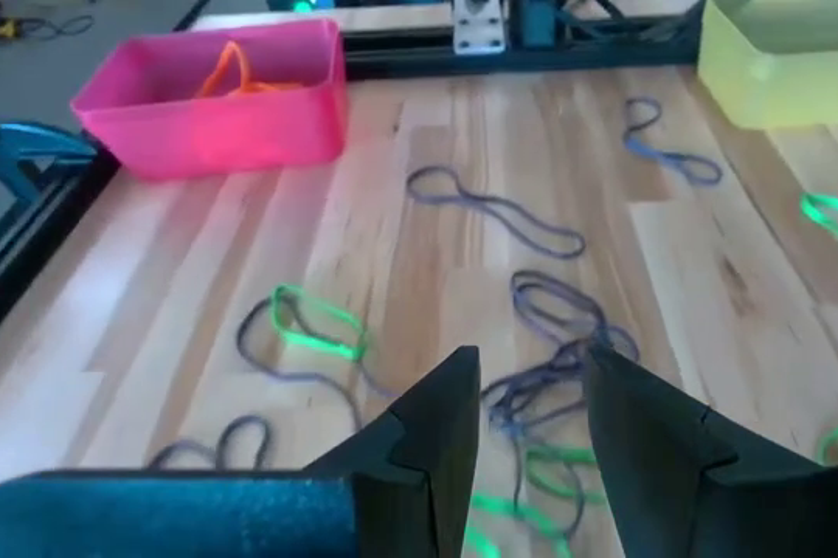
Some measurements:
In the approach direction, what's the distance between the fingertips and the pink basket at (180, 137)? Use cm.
29.1 cm
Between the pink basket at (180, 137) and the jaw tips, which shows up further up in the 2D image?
the pink basket at (180, 137)
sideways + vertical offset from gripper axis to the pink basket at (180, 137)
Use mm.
left by 245 mm, then up by 31 mm
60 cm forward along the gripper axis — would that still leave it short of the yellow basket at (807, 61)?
no
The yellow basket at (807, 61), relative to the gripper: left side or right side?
right
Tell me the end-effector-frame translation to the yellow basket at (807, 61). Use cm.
right by 22.0 cm, then up by 8.4 cm, then forward by 30.3 cm
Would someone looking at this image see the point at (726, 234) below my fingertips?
no
